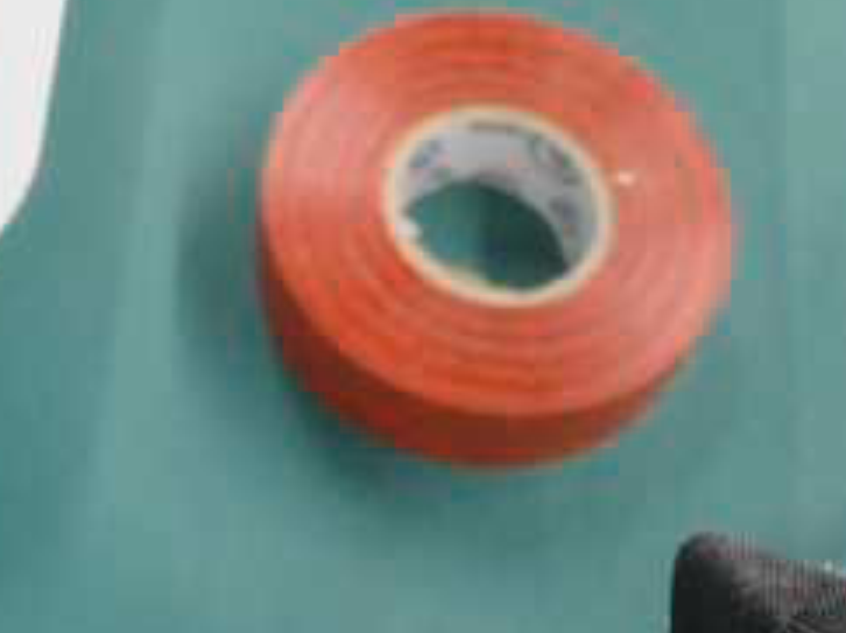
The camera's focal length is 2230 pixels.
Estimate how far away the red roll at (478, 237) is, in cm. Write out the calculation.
Physical size ≈ 7.3 cm
Edges: (260, 237), (732, 237)
Size in pixels = 732 - 260 = 472 px
Depth = focal length · physical size / size in pixels = 2230 · 7.3 / 472 = 34.5 cm
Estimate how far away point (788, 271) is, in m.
0.360
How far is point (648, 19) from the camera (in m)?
0.380
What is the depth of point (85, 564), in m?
0.322
